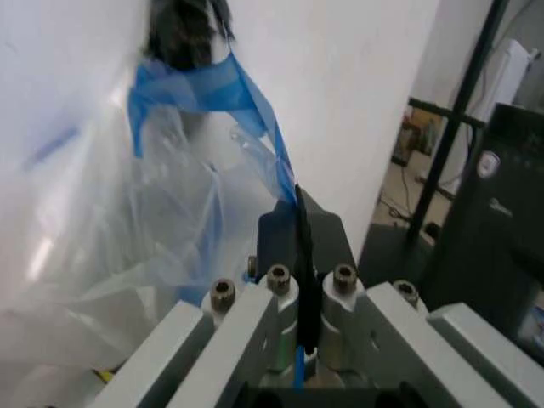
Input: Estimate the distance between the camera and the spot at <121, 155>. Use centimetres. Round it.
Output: About 24 centimetres.
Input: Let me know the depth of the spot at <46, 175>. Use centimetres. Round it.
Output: Estimated at 22 centimetres.
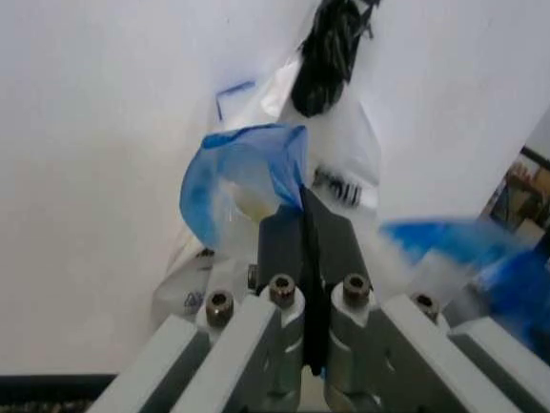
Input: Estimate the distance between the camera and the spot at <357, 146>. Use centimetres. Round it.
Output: About 47 centimetres.
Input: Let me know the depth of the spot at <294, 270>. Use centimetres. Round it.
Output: Estimated at 10 centimetres.
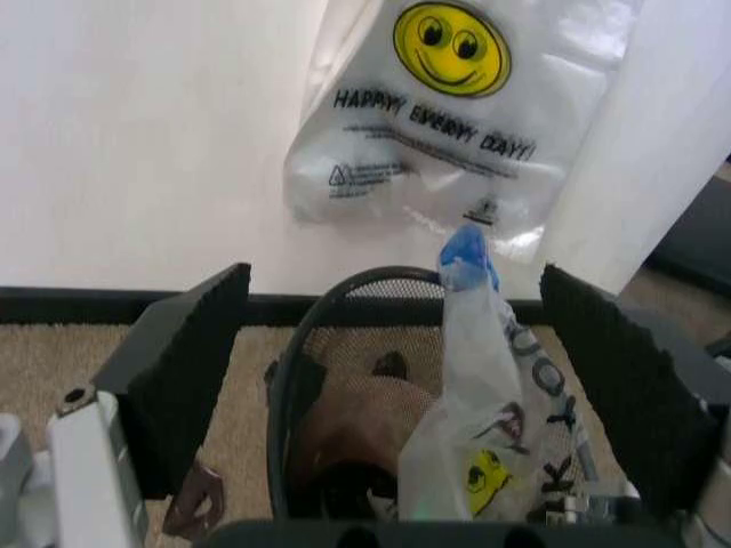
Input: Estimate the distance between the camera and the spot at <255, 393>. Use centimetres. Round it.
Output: About 52 centimetres.
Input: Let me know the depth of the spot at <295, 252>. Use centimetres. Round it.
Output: Estimated at 51 centimetres.
